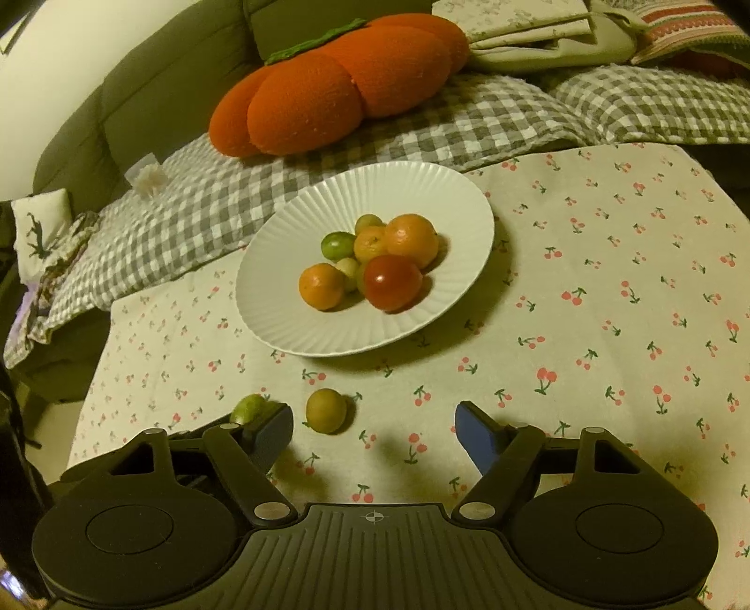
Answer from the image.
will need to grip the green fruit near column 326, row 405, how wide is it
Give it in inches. 1.0 in
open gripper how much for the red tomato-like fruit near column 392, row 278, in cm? 3.7 cm
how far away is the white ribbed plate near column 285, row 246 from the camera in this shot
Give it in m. 0.313 m
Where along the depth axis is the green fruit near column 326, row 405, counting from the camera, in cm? 21.4 cm
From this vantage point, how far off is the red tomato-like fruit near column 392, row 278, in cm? 21.9 cm
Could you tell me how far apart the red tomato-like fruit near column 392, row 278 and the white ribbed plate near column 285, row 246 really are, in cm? 14.1 cm
